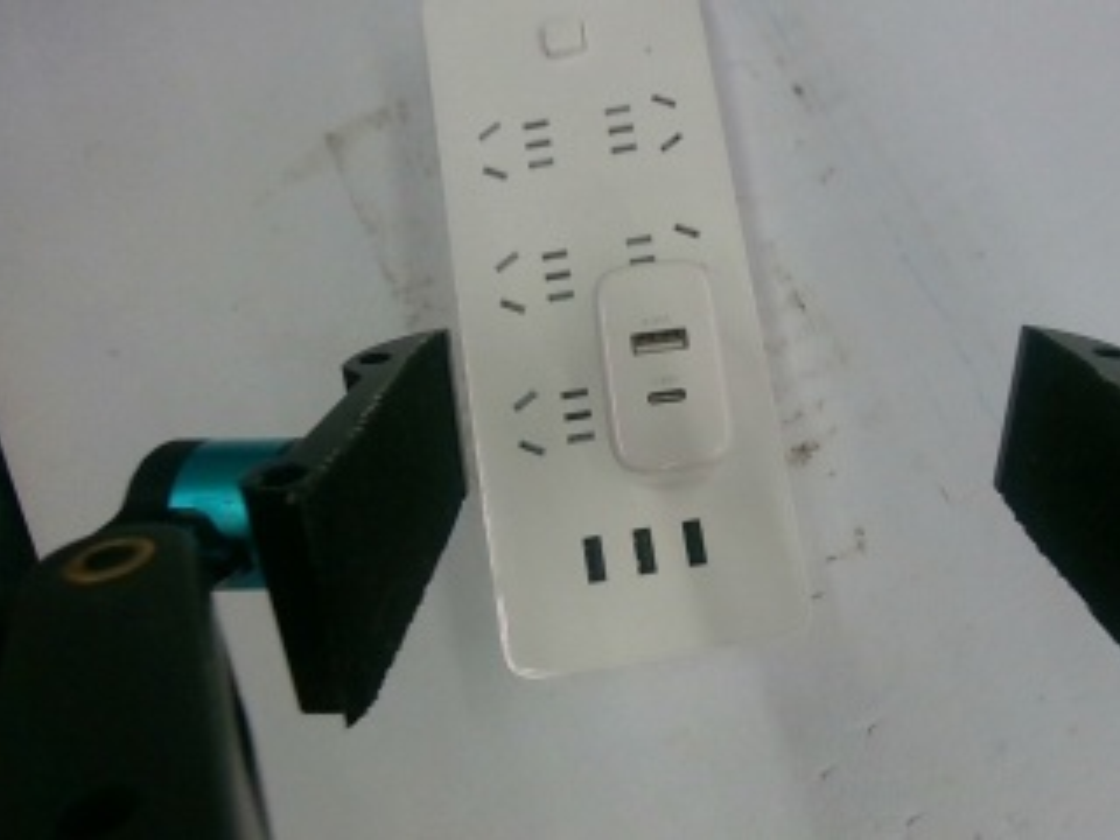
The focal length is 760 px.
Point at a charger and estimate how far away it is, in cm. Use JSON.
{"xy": [666, 369], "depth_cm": 21.8}
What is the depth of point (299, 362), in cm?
25.3
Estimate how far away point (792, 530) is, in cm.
20.9
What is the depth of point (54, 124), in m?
0.27
